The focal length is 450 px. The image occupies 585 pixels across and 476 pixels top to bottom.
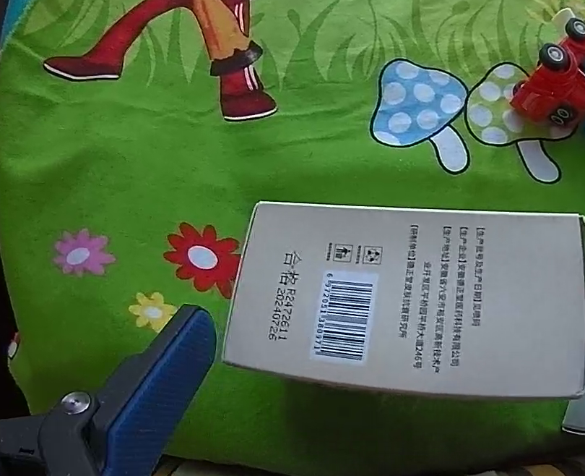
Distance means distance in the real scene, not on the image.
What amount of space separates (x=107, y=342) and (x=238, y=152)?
10.1 cm

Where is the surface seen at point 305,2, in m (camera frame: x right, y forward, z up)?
(0.003, 0.230, 0.133)

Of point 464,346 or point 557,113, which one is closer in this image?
point 464,346

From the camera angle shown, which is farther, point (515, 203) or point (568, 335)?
point (515, 203)

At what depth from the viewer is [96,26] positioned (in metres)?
0.193

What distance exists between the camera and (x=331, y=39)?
0.711ft

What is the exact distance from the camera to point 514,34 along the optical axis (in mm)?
200

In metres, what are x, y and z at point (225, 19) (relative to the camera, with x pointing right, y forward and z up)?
(-0.043, 0.230, 0.121)

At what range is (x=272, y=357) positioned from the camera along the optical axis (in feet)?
0.352

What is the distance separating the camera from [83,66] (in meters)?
0.185

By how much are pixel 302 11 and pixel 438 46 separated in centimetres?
7.9

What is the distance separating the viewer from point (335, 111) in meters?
0.200

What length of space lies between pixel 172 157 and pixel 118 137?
26mm

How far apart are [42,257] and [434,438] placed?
6.37 inches

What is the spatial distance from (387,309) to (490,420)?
0.083 m

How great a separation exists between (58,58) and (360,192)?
155mm

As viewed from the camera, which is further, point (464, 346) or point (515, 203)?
point (515, 203)

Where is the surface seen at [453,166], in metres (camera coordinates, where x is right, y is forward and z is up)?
(0.068, 0.179, 0.030)

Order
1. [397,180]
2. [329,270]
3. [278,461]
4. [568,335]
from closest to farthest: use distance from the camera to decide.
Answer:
[568,335], [329,270], [278,461], [397,180]

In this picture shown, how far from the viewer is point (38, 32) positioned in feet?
0.556

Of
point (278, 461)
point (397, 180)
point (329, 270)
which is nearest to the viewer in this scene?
point (329, 270)

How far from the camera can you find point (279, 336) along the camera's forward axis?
10.9cm

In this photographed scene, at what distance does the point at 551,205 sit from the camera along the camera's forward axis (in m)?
0.167
